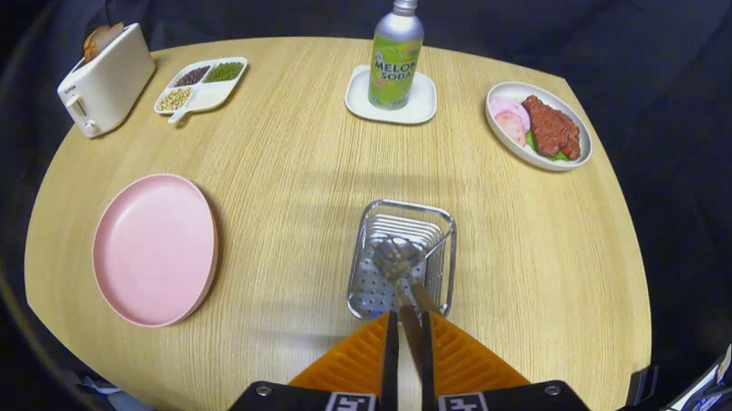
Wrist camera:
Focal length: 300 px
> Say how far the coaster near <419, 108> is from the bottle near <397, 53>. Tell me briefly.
About 12.8 centimetres apart.
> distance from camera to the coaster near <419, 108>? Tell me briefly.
It's 42.1 centimetres away.
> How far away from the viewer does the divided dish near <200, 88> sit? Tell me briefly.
Maybe 42.2 centimetres.
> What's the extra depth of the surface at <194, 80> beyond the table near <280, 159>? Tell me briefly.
6.4 centimetres more distance.
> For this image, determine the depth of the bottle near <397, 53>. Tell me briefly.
Somewhere near 30.9 centimetres.
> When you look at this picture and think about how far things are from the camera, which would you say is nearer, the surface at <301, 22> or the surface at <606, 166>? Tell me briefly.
The surface at <606, 166>, I think.
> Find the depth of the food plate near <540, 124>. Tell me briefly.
The camera is 39.2 centimetres from the food plate near <540, 124>.
